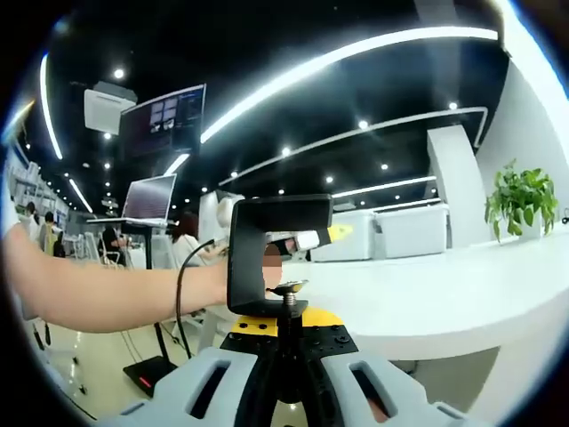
Q: Estimate depth: the black clamp fixture at pixel column 246, row 258. Use m.
A: 0.10m
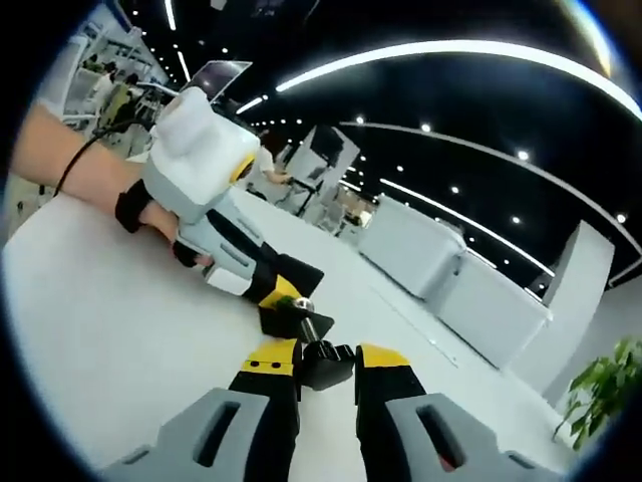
Q: Estimate depth: the rod at pixel column 306, row 324. Use m.
A: 0.14m
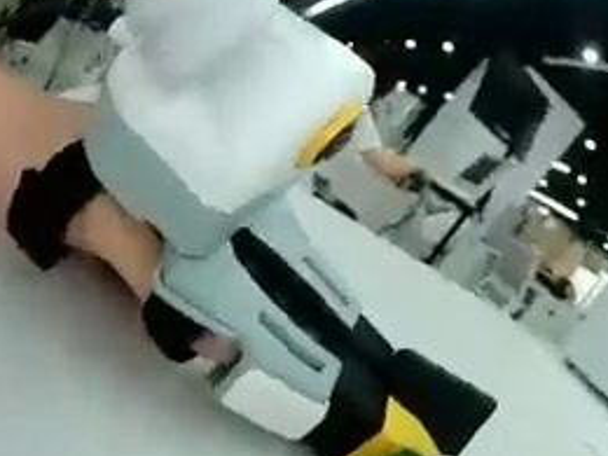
Q: Estimate depth: point column 578, row 387. Use m.
A: 0.67m
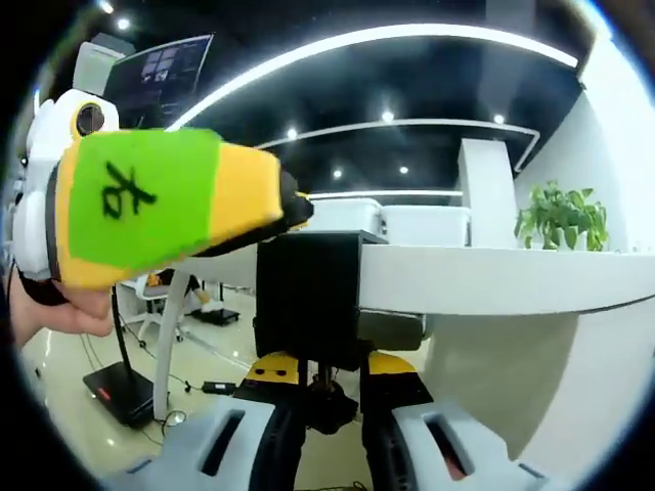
Q: Estimate depth: point column 420, row 103. Use m.
A: 2.40m
